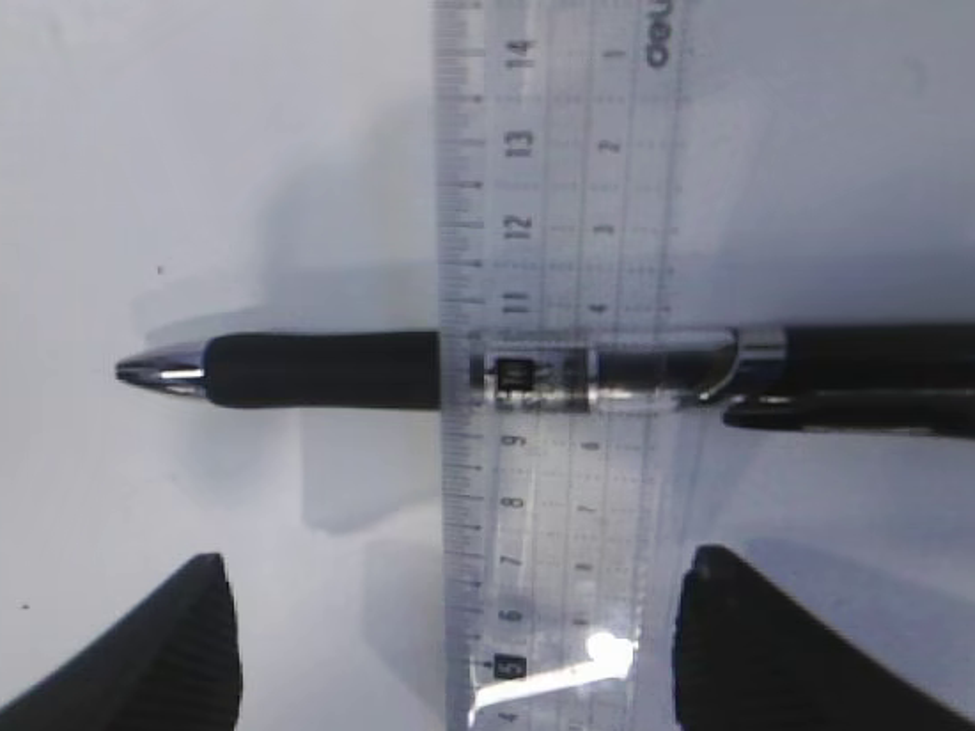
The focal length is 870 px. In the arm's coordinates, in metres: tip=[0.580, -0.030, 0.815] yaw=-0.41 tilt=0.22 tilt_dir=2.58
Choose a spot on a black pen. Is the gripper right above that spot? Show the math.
Black pen: pixel (910, 380)
Where the gripper would land: (464, 535)
Offset right in the image ~ 0.057 m
Offset up in the image ~ 0.030 m
Image right, in the arm's axes = (cos(yaw), sin(yaw)) = (cos(-0.41), sin(-0.41)) = (0.917, -0.399)
Image up, in the arm's axes = (-sin(yaw), cos(yaw)) = (0.399, 0.917)
Move = offset right * image right + offset up * image up = 0.057 * (0.917, -0.399) + 0.030 * (0.399, 0.917) = (0.064, 0.005) m
Goal = tip + move = (0.580, -0.030) + (0.064, 0.005) = (0.644, -0.025) m
Distance to move = sqrt(0.064**2 + 0.005**2) = 0.064 m
Lined up (within 0.02 m)? 0.064 >= 0.02, so no
